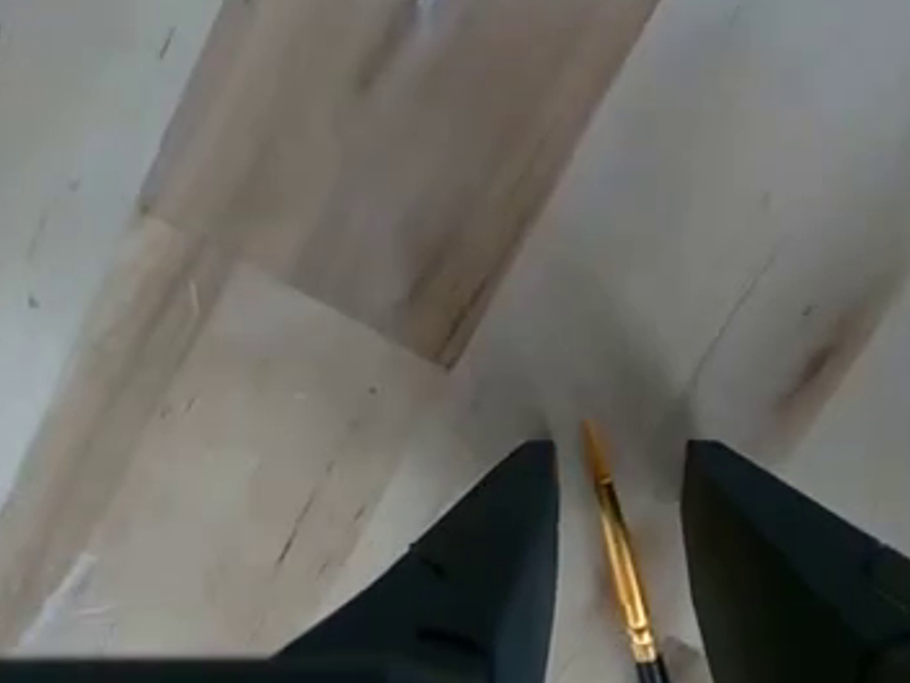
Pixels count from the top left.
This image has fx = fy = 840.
The separation between the fingertips and the thin paintbrush at [629, 606] measures 20 mm.
